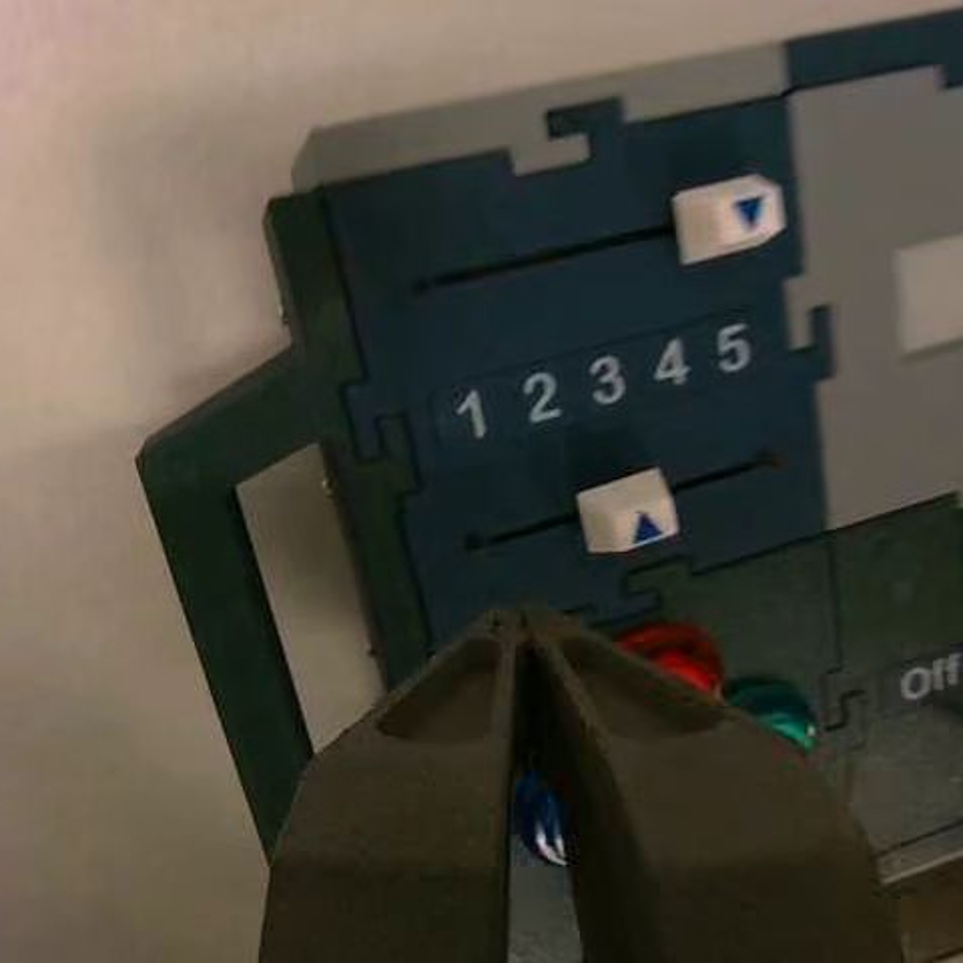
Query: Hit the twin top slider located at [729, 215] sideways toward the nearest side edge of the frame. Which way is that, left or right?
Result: Right
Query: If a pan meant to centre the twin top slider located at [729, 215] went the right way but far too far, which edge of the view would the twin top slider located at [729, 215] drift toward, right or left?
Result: Left
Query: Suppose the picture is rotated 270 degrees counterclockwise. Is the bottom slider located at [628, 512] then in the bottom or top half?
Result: Bottom
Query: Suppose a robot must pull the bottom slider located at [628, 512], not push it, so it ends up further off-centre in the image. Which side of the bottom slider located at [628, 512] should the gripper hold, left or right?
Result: Right
